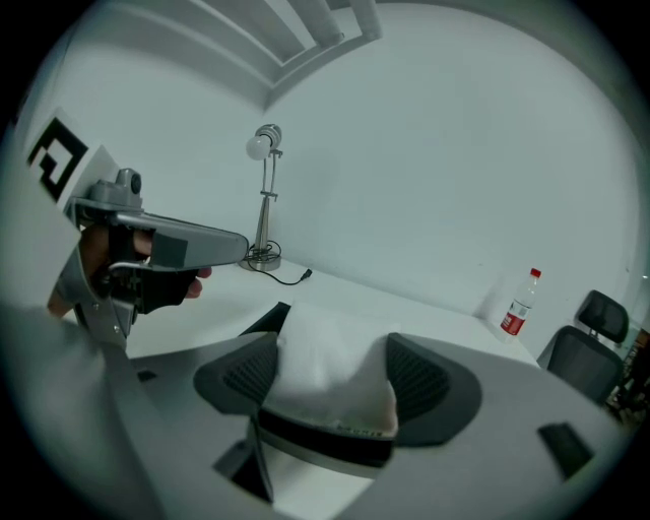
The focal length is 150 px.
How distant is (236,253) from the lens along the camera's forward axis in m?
0.121

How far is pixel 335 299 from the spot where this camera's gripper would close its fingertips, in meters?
0.303

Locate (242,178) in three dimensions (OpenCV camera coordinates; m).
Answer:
(-0.405, -0.378, 0.621)

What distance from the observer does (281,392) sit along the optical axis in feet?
0.245

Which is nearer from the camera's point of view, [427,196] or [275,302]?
[275,302]

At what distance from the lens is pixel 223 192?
569mm

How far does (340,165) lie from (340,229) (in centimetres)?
22.7

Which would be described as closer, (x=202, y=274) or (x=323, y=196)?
(x=202, y=274)

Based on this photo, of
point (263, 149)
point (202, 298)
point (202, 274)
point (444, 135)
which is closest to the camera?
point (202, 274)

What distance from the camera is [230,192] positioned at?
1.948 ft

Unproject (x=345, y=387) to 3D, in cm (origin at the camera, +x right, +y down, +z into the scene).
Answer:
(1.0, 7.5, 7.3)

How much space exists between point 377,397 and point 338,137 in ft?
2.139

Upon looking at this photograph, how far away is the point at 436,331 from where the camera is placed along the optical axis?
31.5 centimetres

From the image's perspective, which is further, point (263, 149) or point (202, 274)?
point (263, 149)

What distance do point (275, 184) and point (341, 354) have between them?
68.1 centimetres

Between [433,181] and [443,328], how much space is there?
425 millimetres

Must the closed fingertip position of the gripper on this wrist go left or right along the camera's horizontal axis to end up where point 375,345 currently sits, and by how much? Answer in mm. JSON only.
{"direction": "right", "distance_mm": 36}

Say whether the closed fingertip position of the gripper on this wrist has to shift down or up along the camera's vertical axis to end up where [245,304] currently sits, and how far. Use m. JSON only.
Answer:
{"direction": "down", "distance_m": 0.049}

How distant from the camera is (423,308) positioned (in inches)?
16.43

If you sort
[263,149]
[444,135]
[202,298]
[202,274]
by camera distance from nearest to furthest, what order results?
[202,274] → [263,149] → [202,298] → [444,135]

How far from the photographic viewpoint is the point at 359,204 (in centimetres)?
49.0

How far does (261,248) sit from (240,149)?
0.495 metres

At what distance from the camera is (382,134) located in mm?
412

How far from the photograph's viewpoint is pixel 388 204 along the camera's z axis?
454 millimetres

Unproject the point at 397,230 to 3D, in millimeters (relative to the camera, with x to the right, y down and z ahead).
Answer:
(220, -90, 458)

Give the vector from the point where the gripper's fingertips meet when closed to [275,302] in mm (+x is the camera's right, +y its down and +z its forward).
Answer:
(-116, 50, 237)
